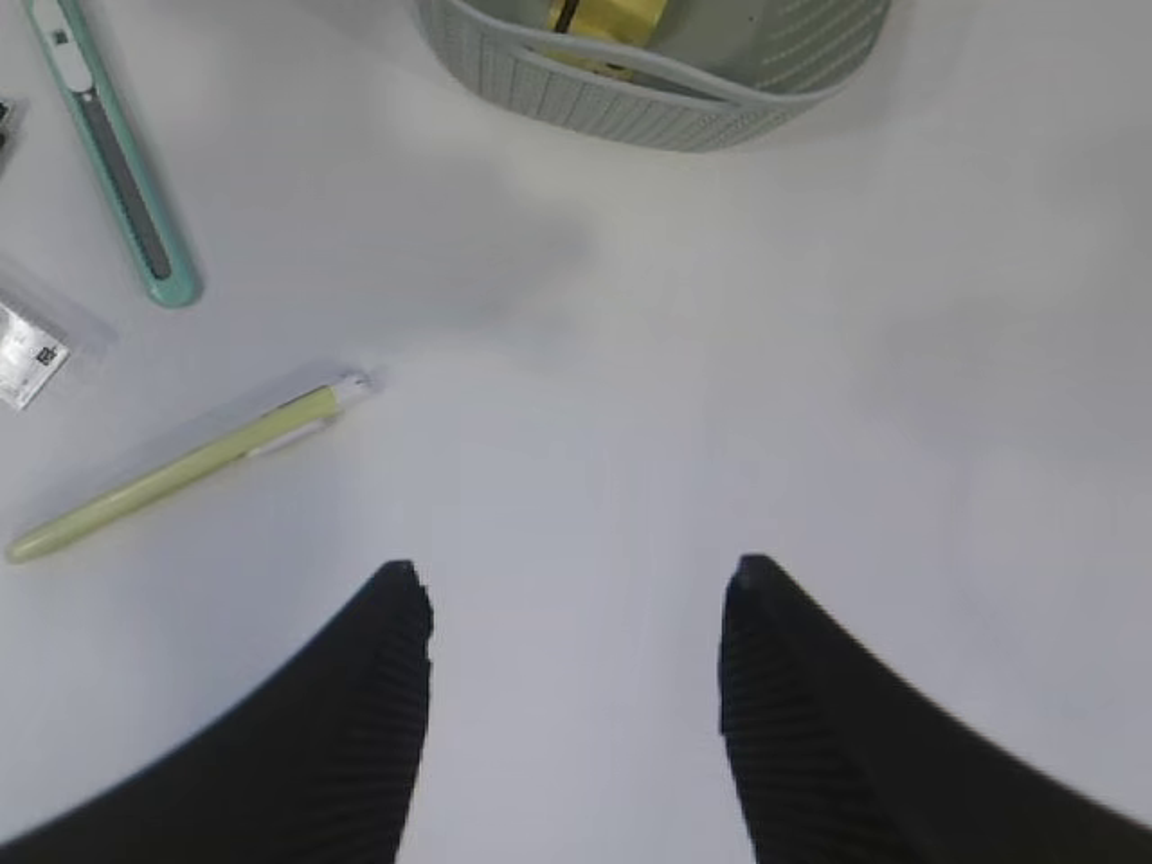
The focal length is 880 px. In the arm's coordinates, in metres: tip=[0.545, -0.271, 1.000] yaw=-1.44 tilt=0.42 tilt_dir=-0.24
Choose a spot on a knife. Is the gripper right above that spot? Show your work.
Knife: at (108, 152)
Going straight down, the gripper lands at: (470, 448)
Error right in the picture ≈ -0.121 m
Error up in the picture ≈ 0.105 m
Picture right, in the arm's axes = (cos(yaw), sin(yaw)) = (cos(-1.44), sin(-1.44)) = (0.130, -0.991)
Picture up, in the arm's axes = (-sin(yaw), cos(yaw)) = (0.991, 0.130)
Move = error right · picture right + error up · picture up = -0.121 · (0.130, -0.991) + 0.105 · (0.991, 0.130) = (0.088, 0.134) m
Goal = tip + move = (0.545, -0.271) + (0.088, 0.134) = (0.633, -0.137) m
Length of the move = √(0.088² + 0.134²) = 0.160 m
Lined up (within 0.02 m)? 0.160 ≥ 0.02, so no
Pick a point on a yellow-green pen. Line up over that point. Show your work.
Yellow-green pen: at (182, 472)
Going straight down, the gripper lands at: (470, 448)
Error right in the picture ≈ -0.098 m
Error up in the picture ≈ -0.005 m
Picture right, in the arm's axes = (cos(yaw), sin(yaw)) = (cos(-1.44), sin(-1.44)) = (0.130, -0.991)
Picture up, in the arm's axes = (-sin(yaw), cos(yaw)) = (0.991, 0.130)
Move = error right · picture right + error up · picture up = -0.098 · (0.130, -0.991) + (-0.005) · (0.991, 0.130) = (-0.018, 0.096) m
Goal = tip + move = (0.545, -0.271) + (-0.018, 0.096) = (0.527, -0.175) m
Length of the move = √((-0.018)² + 0.096²) = 0.098 m
Lined up to begin with (within 0.02 m)? 0.098 ≥ 0.02, so no
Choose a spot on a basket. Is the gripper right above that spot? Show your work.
Basket: at (594, 99)
Going straight down, the gripper lands at: (470, 448)
Error right in the picture ≈ 0.037 m
Error up in the picture ≈ 0.115 m
Picture right, in the arm's axes = (cos(yaw), sin(yaw)) = (cos(-1.44), sin(-1.44)) = (0.130, -0.991)
Picture up, in the arm's axes = (-sin(yaw), cos(yaw)) = (0.991, 0.130)
Move = error right · picture right + error up · picture up = 0.037 · (0.130, -0.991) + 0.115 · (0.991, 0.130) = (0.119, -0.022) m
Goal = tip + move = (0.545, -0.271) + (0.119, -0.022) = (0.664, -0.293) m
Length of the move = √(0.119² + (-0.022)²) = 0.121 m
Lined up (within 0.02 m)? 0.121 ≥ 0.02, so no
